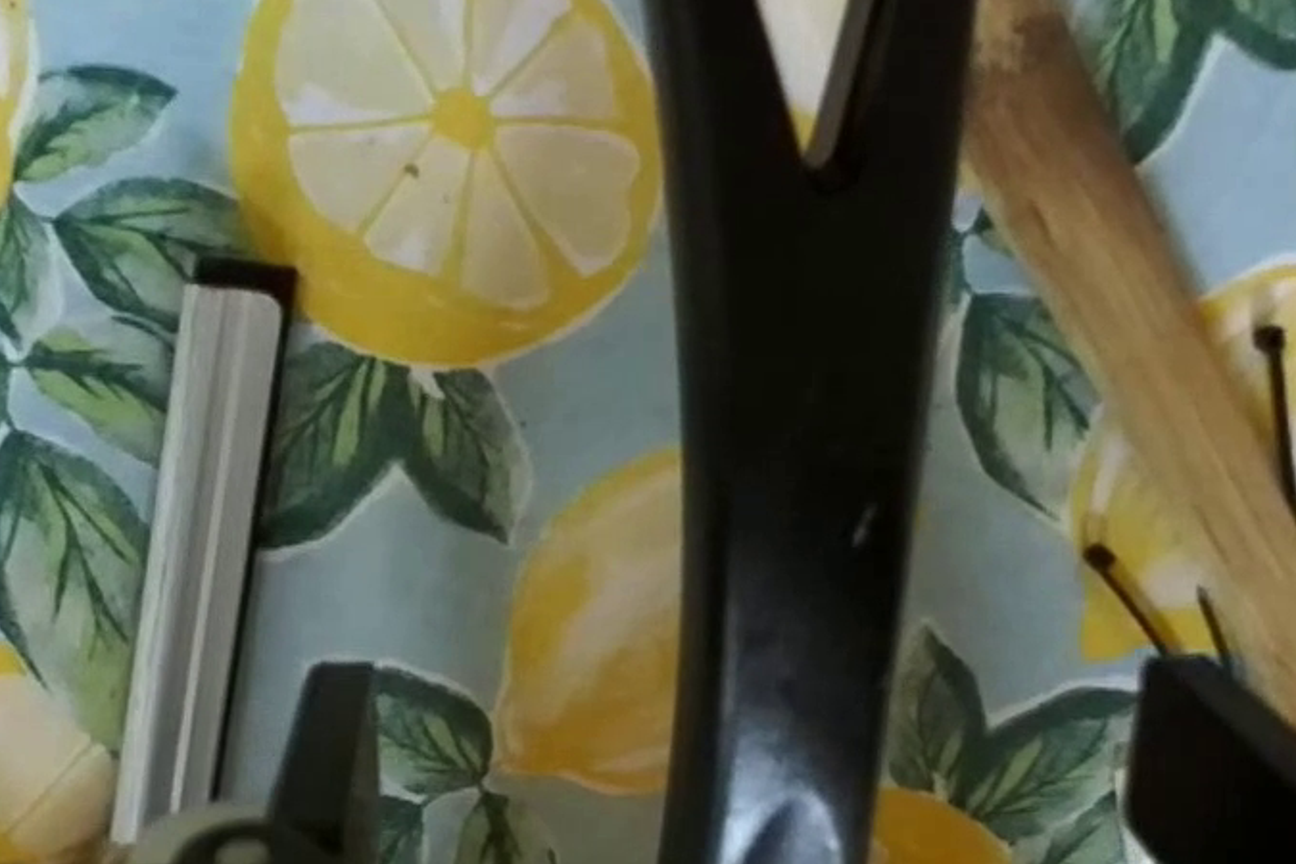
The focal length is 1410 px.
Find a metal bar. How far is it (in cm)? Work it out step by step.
Location: (202, 528)
Edges: (160, 818), (240, 264)
Apparent size = √((240 - 160)² + (818 - 264)²) = 560 px
Physical size ≈ 10.1 cm
Distance = focal length × physical size / apparent size = 1410 × 10.1 / 560 = 25.4 cm
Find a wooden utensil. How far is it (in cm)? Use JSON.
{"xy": [1152, 335], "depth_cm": 26.5}
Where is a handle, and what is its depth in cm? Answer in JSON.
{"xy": [797, 471], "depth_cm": 15.1}
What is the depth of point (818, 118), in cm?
14.6
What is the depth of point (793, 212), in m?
0.144
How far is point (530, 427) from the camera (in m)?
0.260
